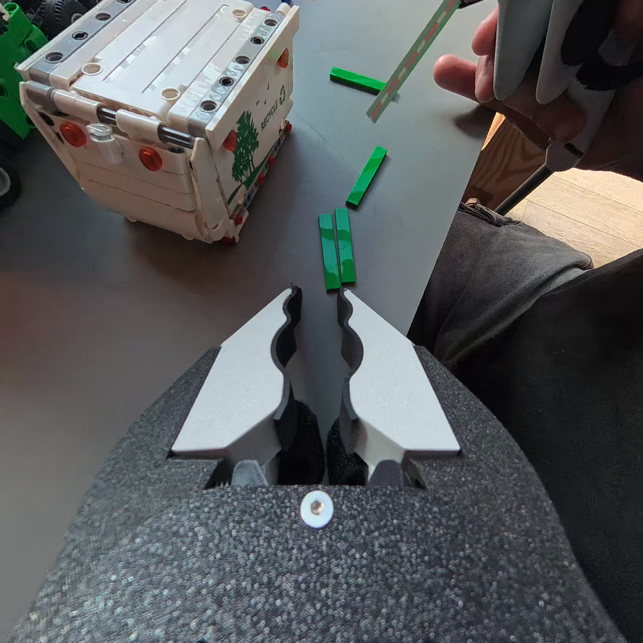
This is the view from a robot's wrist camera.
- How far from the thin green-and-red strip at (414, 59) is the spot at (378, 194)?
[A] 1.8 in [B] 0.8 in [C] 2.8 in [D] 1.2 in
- C
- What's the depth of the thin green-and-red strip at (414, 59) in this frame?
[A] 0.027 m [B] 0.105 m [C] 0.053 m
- B
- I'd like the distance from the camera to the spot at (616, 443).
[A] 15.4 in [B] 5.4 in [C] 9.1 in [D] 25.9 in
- B
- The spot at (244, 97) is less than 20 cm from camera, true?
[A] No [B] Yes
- B
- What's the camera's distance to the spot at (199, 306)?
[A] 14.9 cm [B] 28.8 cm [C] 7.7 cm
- A
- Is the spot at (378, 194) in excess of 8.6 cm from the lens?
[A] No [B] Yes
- B
